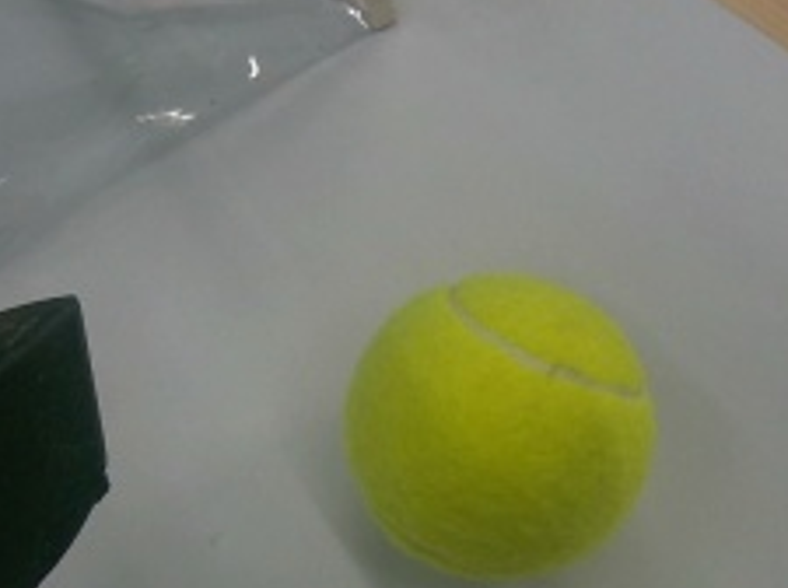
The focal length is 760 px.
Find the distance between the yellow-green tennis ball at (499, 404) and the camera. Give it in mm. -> 144
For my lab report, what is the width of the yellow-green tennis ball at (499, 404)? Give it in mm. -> 64
